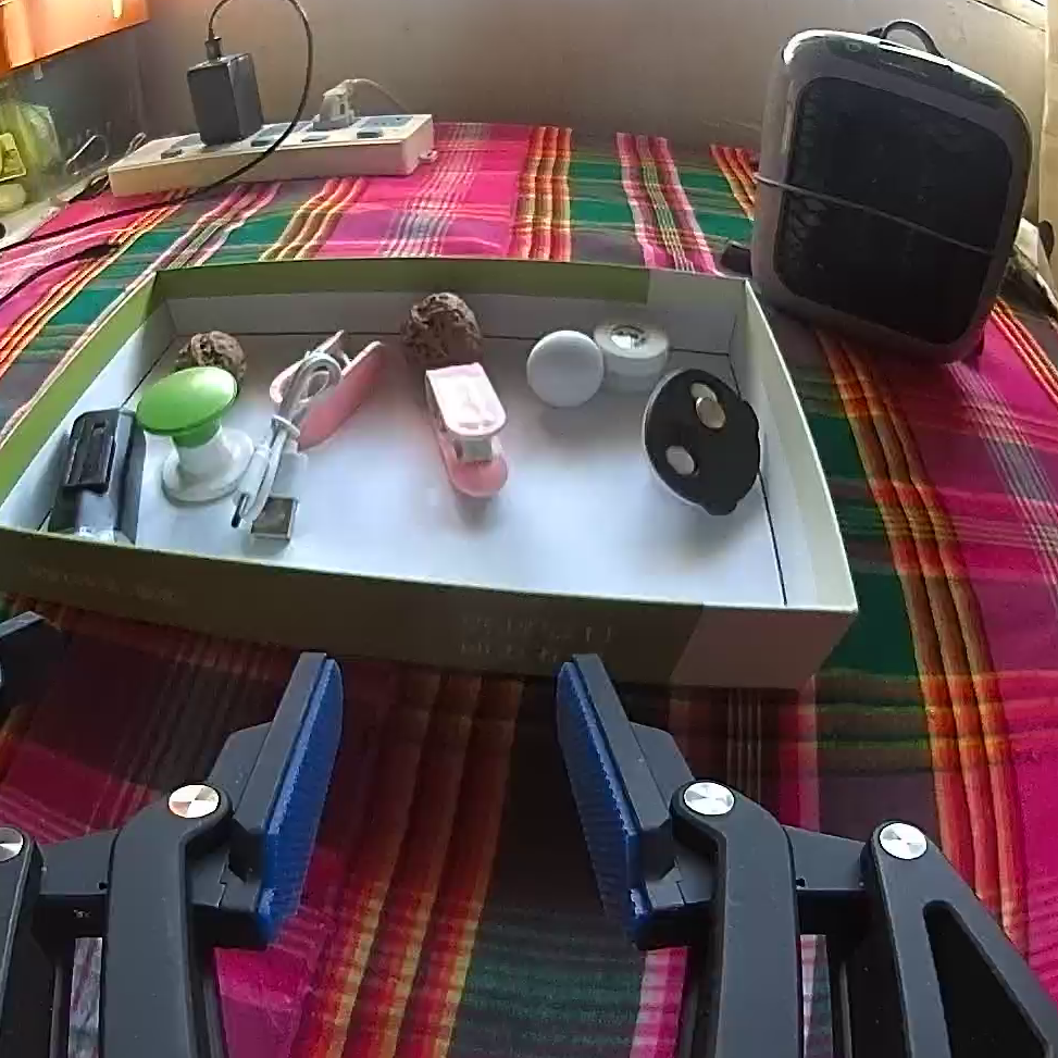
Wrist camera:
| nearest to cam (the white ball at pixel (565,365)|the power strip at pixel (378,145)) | the white ball |
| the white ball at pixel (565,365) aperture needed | 2.5cm |
